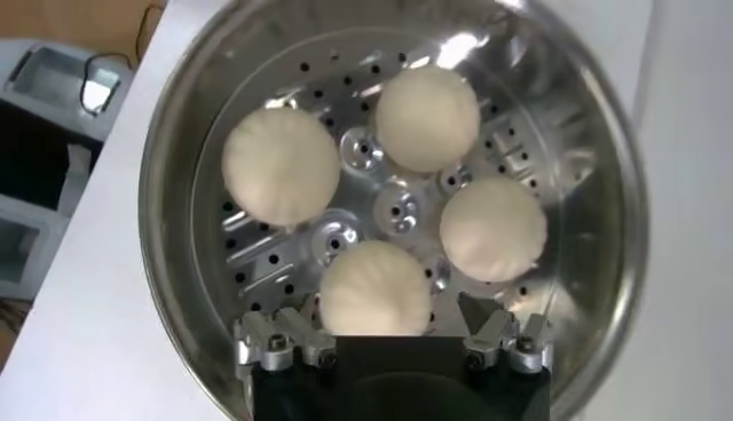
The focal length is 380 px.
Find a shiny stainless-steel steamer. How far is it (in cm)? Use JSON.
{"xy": [306, 54], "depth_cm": 27.5}
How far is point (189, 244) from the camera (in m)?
0.226
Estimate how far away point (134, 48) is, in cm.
109.2
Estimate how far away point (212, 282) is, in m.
0.238
